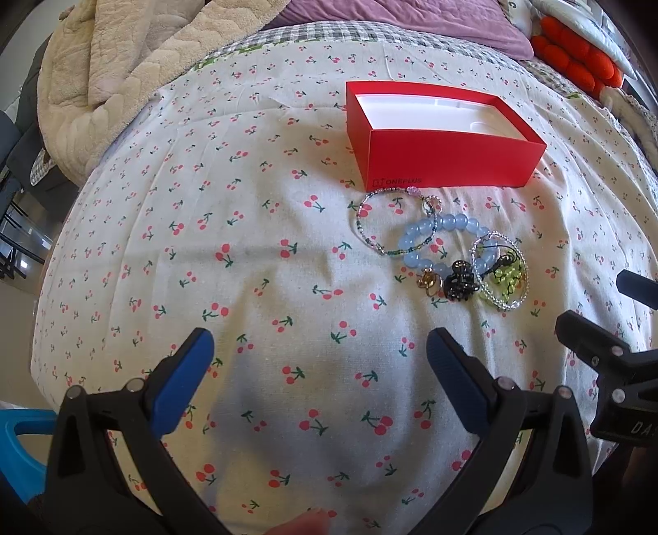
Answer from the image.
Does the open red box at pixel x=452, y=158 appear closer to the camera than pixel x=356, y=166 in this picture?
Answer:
yes
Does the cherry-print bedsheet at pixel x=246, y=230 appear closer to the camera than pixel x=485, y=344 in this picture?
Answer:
no
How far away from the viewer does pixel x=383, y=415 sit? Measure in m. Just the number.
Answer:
0.117
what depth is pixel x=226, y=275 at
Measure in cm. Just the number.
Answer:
16.5
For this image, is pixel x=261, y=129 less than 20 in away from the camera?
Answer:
yes
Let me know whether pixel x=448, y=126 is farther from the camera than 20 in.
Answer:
no
